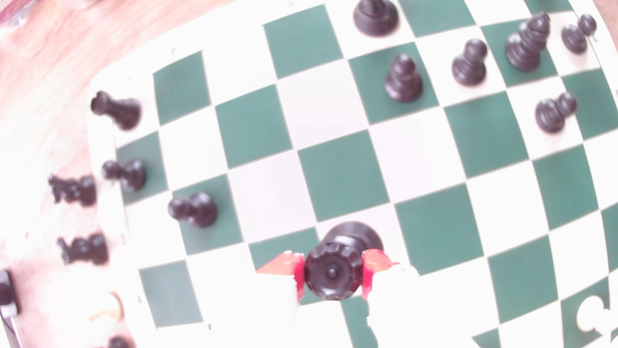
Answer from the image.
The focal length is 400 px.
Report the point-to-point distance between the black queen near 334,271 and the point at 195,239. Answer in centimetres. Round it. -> Looks like 11cm.
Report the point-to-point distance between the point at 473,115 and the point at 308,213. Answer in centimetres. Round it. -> Looks like 9cm.
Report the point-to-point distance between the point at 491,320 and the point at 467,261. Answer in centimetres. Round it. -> Looks like 3cm.
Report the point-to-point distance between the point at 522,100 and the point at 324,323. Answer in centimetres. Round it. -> Looks like 15cm.
